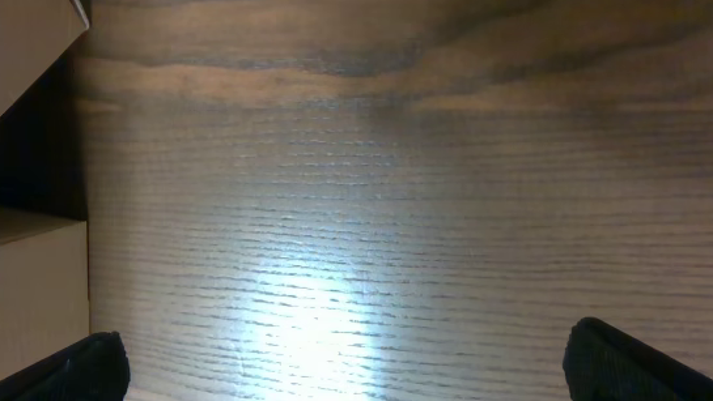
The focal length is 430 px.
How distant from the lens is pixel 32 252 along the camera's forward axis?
0.604 feet

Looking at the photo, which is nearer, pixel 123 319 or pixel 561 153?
pixel 561 153

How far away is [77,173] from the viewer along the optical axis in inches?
8.33

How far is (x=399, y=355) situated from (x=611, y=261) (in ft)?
0.317

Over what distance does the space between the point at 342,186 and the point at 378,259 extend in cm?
3.6

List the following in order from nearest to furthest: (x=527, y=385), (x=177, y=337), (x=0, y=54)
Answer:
(x=0, y=54) < (x=527, y=385) < (x=177, y=337)

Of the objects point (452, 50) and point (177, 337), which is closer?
point (452, 50)

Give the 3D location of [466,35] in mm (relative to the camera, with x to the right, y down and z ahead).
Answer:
(42, -64, 168)

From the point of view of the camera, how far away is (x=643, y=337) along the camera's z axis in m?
0.174

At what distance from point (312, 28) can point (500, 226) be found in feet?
0.373

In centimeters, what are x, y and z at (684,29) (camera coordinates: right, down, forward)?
(11.4, -6.0, 15.4)

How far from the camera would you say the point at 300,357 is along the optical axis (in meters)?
0.205

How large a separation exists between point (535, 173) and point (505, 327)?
0.219ft

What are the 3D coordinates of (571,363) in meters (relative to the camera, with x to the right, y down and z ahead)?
(0.042, 0.032, 0.084)

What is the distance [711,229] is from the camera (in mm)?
163

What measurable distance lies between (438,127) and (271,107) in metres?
0.073

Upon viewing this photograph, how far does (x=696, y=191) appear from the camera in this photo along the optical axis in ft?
0.531

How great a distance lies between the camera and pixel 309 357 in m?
0.204

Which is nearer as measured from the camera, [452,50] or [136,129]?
[452,50]

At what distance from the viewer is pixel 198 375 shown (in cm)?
21.9

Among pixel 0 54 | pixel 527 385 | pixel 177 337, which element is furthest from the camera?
pixel 177 337

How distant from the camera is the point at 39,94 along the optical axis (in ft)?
0.684

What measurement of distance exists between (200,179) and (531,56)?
15.1cm
